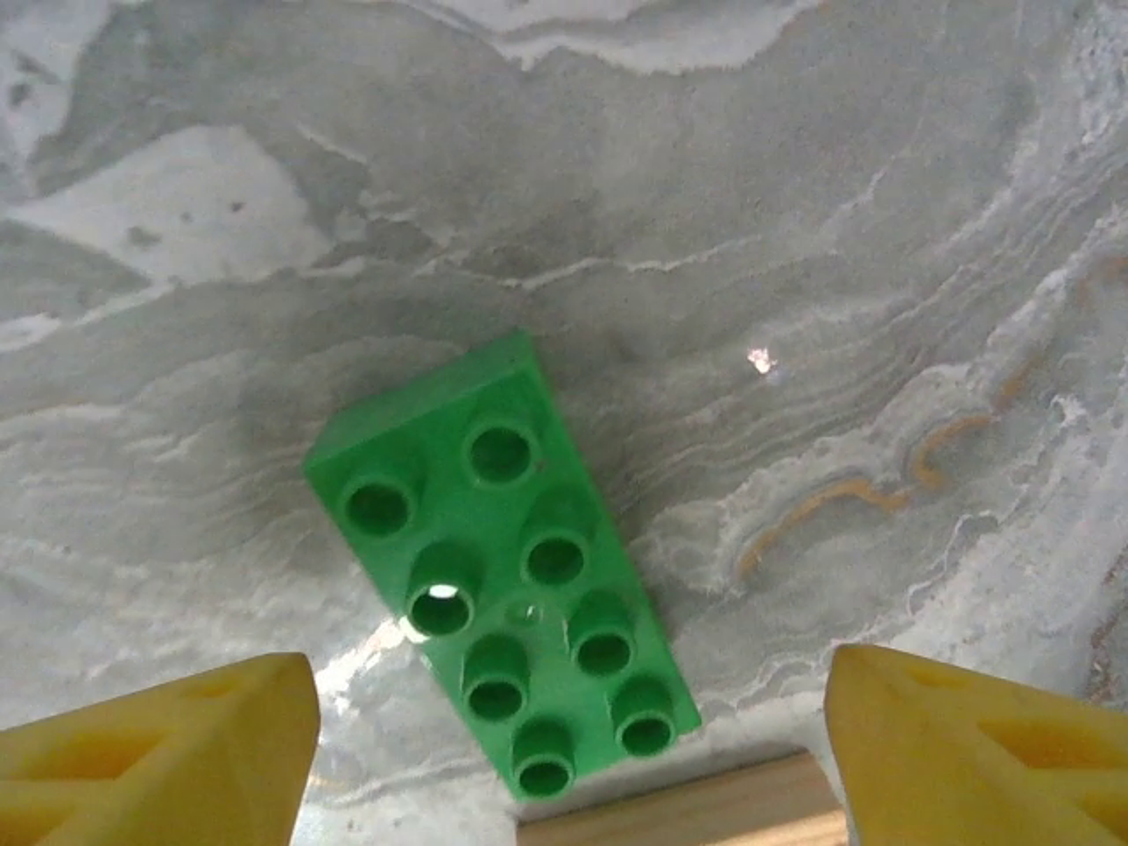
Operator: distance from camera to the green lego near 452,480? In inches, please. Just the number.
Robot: 3.4
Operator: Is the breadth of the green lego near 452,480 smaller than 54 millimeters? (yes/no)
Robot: yes
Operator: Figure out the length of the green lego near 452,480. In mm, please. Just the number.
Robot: 66
